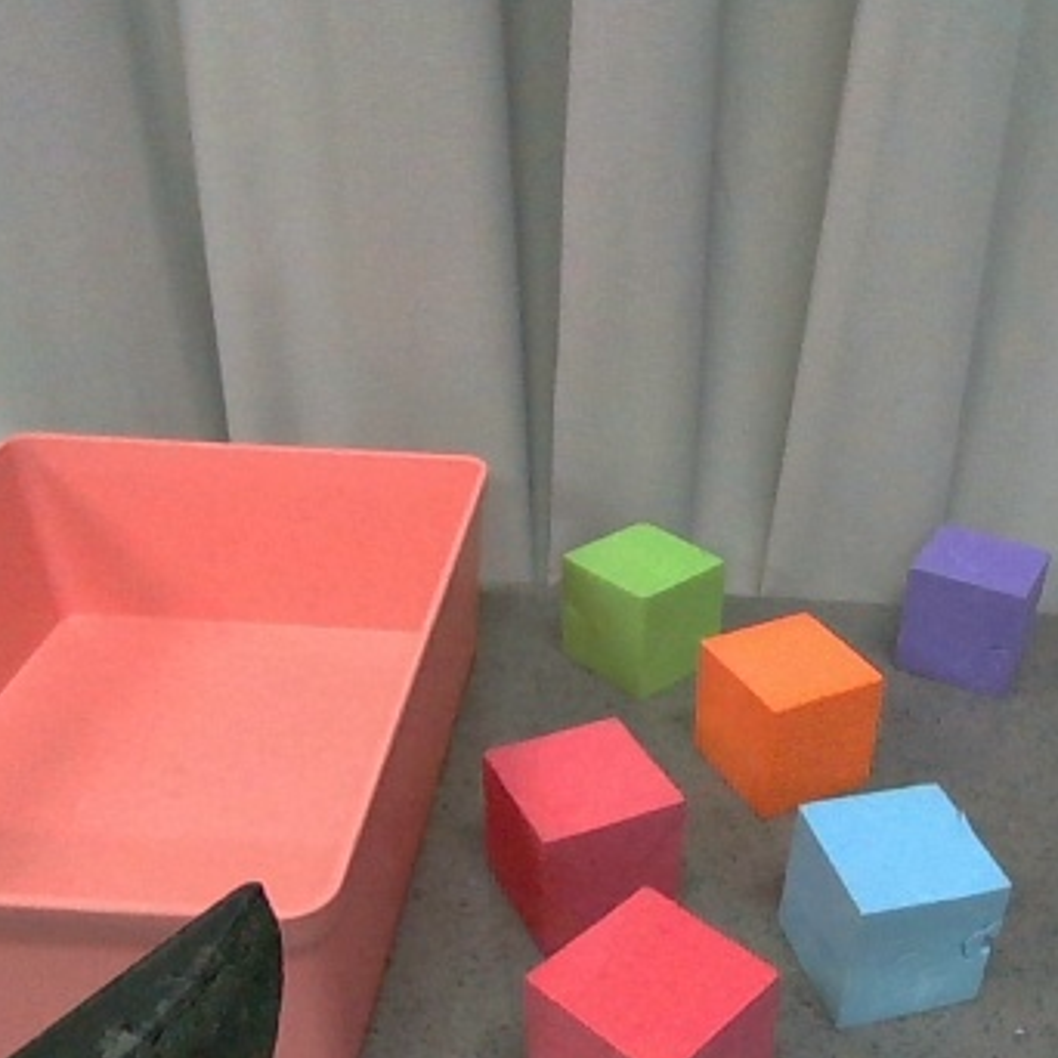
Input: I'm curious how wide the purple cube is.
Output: 2.5 inches.
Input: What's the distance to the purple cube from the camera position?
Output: 24.8 inches.
